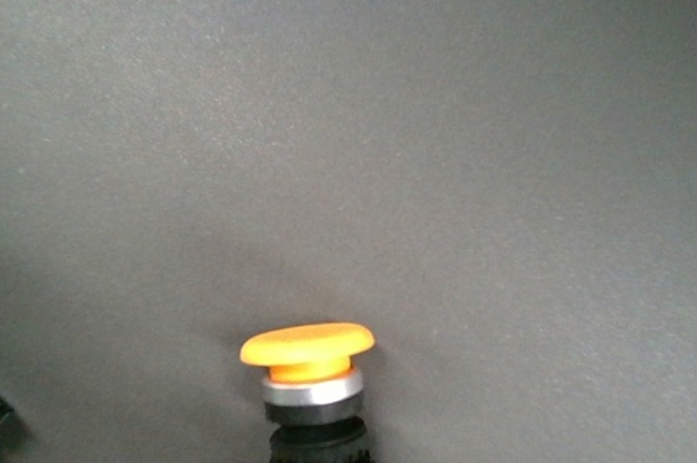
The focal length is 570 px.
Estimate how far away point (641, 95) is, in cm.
18.0
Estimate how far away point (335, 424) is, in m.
0.159
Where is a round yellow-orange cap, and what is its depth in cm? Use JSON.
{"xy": [301, 353], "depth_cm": 15.2}
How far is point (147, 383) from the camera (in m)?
0.183
